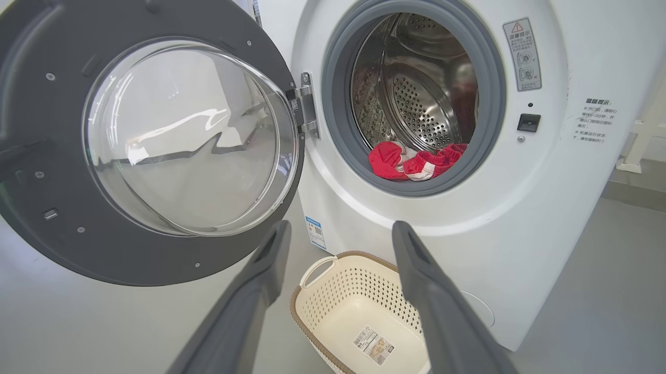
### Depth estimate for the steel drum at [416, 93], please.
27.4 in

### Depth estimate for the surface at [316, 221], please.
27.9 in

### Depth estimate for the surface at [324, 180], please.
23.5 in

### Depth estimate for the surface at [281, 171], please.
20.5 in

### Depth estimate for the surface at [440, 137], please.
27.2 in

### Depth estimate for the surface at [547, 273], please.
13.6 in

